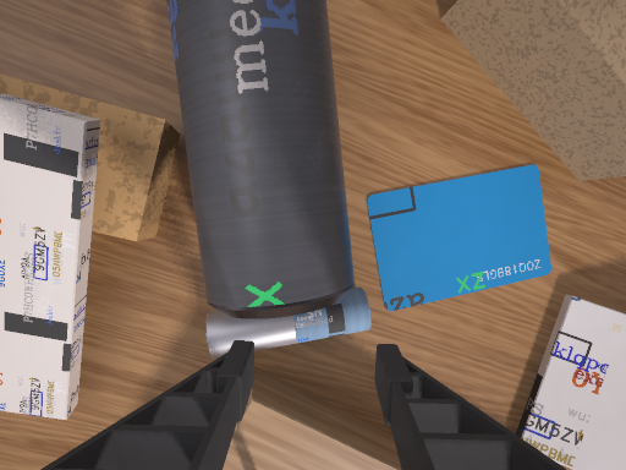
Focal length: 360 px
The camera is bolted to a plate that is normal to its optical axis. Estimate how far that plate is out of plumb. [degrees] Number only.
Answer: 81
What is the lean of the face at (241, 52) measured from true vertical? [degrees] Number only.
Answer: 79
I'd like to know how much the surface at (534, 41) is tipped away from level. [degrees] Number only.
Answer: 90
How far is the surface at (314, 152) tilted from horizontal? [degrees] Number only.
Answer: 31
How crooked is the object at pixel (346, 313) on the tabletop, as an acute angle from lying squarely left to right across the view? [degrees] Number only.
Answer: 8
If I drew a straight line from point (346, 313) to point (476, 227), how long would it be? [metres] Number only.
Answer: 0.076
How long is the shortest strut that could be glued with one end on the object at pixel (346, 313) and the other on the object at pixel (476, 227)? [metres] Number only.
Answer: 0.011
